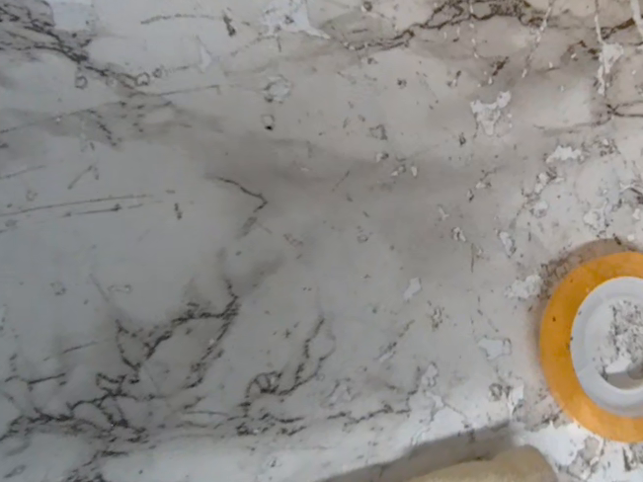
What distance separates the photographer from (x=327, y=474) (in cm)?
19.7

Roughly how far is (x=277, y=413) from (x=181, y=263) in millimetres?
47

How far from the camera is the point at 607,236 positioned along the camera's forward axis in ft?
0.67

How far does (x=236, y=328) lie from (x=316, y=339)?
0.073ft

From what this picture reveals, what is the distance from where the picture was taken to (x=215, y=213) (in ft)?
0.66

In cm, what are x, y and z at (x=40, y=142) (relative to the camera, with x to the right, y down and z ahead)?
(-7.3, -2.6, 20.2)

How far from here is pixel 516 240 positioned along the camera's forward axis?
0.668 ft

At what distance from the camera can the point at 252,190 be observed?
202 millimetres

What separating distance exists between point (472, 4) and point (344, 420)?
0.13 metres

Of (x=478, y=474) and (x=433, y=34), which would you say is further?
(x=433, y=34)

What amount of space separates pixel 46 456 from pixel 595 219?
0.17 m

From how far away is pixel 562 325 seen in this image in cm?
19.4

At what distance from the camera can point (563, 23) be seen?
0.686 feet

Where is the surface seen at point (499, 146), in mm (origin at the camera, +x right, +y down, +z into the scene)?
(58, -28, 206)

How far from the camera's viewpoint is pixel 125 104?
203 mm

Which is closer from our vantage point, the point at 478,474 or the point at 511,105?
the point at 478,474

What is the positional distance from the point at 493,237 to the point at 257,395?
0.08 meters

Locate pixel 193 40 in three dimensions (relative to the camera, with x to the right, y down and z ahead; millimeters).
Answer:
(-35, -56, 205)

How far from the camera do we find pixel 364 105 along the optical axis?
20.5 cm

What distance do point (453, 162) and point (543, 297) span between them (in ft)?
0.16
